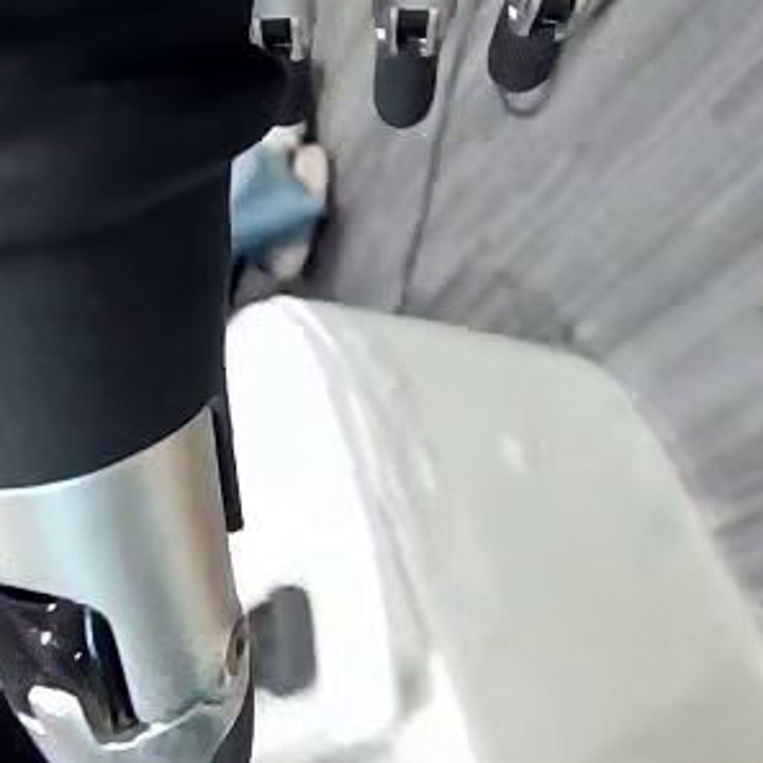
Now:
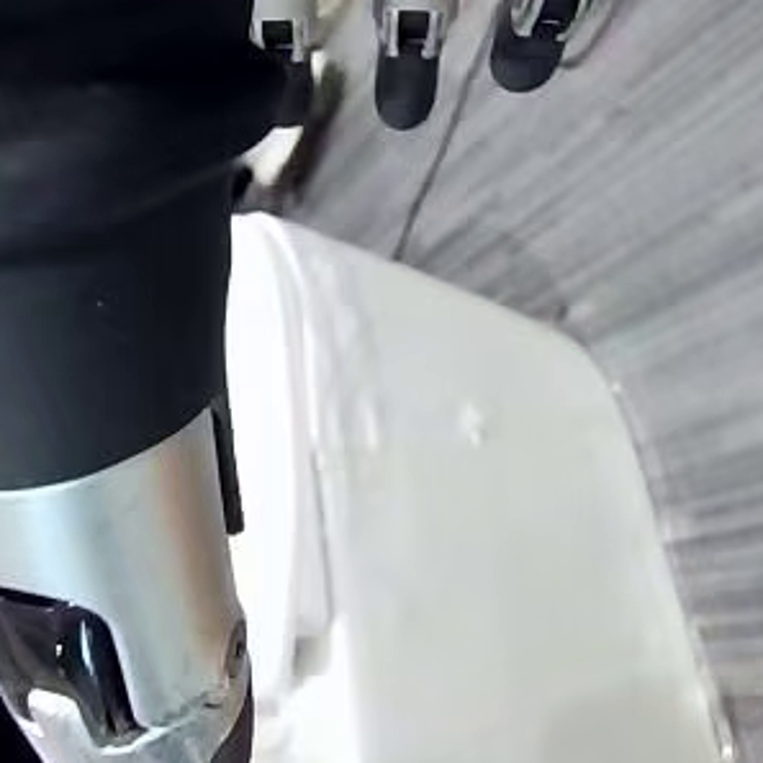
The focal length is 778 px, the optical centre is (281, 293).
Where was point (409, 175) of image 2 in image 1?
[400, 233]
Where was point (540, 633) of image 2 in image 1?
[620, 634]
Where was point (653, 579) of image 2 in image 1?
[708, 566]
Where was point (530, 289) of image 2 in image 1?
[536, 317]
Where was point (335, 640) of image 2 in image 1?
[435, 672]
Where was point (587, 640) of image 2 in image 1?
[663, 634]
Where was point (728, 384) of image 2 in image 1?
[737, 372]
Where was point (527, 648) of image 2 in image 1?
[611, 650]
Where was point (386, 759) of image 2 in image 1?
out of view
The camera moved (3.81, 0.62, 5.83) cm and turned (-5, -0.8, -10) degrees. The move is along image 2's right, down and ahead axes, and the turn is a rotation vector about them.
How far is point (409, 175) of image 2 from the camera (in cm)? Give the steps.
Same point in image 1: (400, 233)
Lens distortion: small
Corrected for the turn = (400, 233) rotated by (5, 0.8, 10) degrees = (427, 187)
Parallax in x = 427 − 409 = 18 px
Pixels from centre = 427 − 281 = 146 px
Depth = (focal length × move right − pixels from centre × move ahead) / parallax = (778 × 3.81 − 146 × 5.83) / 18 = (2964.18 − 851.18) / 18 = 2113 / 18 = 117.4 cm
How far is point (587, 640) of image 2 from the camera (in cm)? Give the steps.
Same point in image 1: (663, 634)
Lens distortion: small
Corrected for the turn = (663, 634) rotated by (5, 0.8, 10) degrees = (605, 617)
Parallax in y = 617 − 640 = -23 px
Pixels from centre = 617 − 293 = 324 px
Depth = (focal length × move down − pixels from centre × move ahead) / parallax = (778 × 0.62 − 324 × 5.83) / (-23) = (482.36 − 1888.92) / (-23) = -1406.56 / (-23) = 61.2 cm
